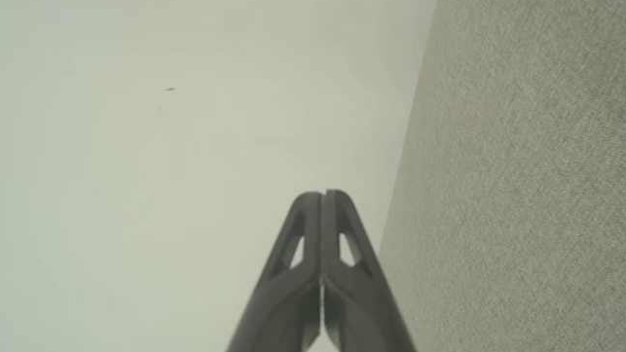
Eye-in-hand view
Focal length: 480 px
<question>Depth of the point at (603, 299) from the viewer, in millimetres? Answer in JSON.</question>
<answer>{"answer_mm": 169}</answer>
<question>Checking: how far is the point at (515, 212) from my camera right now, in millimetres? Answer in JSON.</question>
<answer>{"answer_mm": 234}</answer>
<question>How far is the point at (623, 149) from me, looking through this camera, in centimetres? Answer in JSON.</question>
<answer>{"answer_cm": 16.1}</answer>
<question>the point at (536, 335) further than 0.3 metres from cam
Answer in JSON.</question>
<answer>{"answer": false}</answer>
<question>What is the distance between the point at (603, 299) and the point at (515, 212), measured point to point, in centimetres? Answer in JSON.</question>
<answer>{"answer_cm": 7.1}</answer>
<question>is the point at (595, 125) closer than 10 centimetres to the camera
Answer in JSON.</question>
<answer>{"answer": false}</answer>
